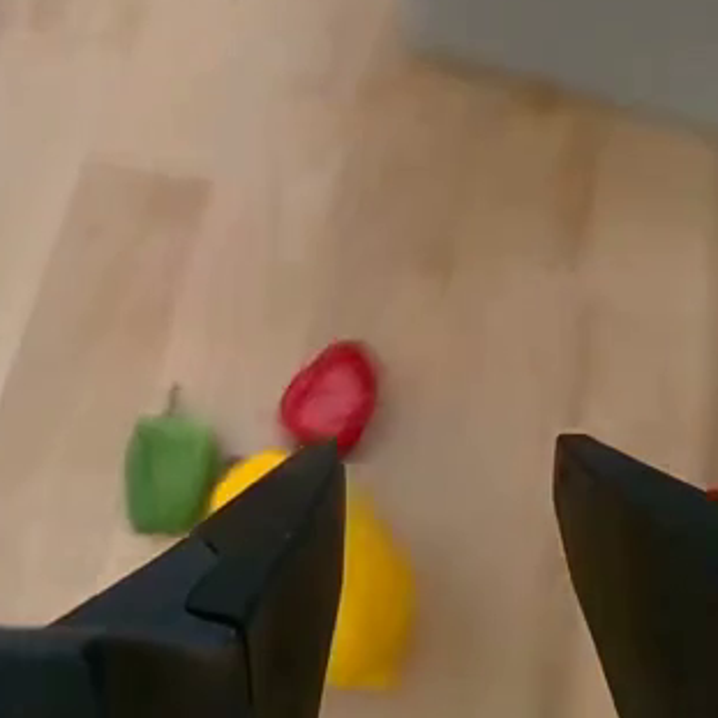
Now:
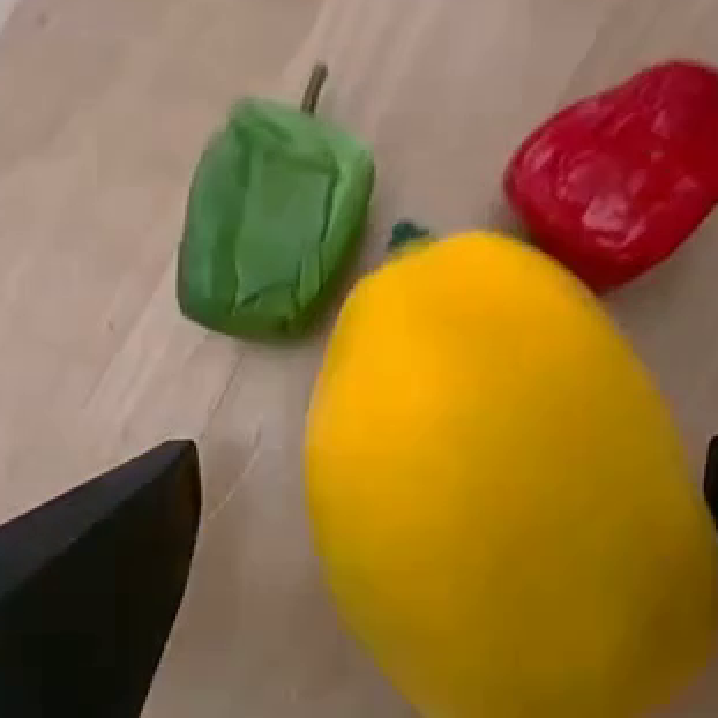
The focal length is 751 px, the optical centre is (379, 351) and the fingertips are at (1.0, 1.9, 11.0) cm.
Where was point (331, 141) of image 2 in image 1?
[188, 427]
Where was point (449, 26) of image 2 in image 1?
[234, 345]
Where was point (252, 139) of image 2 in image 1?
[148, 439]
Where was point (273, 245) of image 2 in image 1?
[171, 486]
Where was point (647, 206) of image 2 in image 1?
[343, 412]
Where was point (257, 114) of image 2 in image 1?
[147, 426]
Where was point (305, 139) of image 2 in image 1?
[175, 430]
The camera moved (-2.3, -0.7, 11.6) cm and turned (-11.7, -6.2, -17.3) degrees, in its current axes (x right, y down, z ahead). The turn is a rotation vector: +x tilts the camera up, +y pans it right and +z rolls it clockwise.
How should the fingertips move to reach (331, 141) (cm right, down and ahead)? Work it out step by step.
Same point in image 1: (188, 427)
Lens distortion: small
Corrected for the turn = (188, 427) rotated by (11.7, 6.2, 17.3) degrees = (280, 228)
Disparity in y = 228 − 141 = 87 px
Pixels from centre = 228 − 351 = -123 px
Depth = (focal length × move down − pixels from centre × move ahead) / disparity = (751 × (-0.7) − (-123) × 11.6) / 87 = (-525.7 − (-1426.8)) / 87 = 901.1 / 87 = 10.4 cm
Right of the camera = (x − centre x) × depth / focal length = (331 − 379) × 10.4 / 751 = -0.7 cm
Down from the camera = (y − centre y) × depth / focal length = (141 − 351) × 10.4 / 751 = -2.9 cm
Offset = (right, down, depth) − fingertips = (-0.7, -2.9, 10.4) − (1.0, 1.9, 11.0) = (-1.7, -4.8, -0.6) cm
If I closed now, would that point be between the fingertips? no
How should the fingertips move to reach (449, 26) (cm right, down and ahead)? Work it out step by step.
Same point in image 1: (234, 345)
Lens distortion: small
Corrected for the turn = (234, 345) rotated by (11.7, 6.2, 17.3) degrees = (345, 161)
Disparity in y = 161 − 26 = 135 px
Pixels from centre = 161 − 351 = -190 px
Depth = (focal length × move down − pixels from centre × move ahead) / disparity = (751 × (-0.7) − (-190) × 11.6) / 135 = (-525.7 − (-2204)) / 135 = 1678.3 / 135 = 12.4 cm
Right of the camera = (x − centre x) × depth / focal length = (449 − 379) × 12.4 / 751 = 1.2 cm
Down from the camera = (y − centre y) × depth / focal length = (26 − 351) × 12.4 / 751 = -5.4 cm
Offset = (right, down, depth) − fingertips = (1.2, -5.4, 12.4) − (1.0, 1.9, 11.0) = (0.2, -7.3, 1.4) cm
If I closed now, would that point be between the fingertips? no
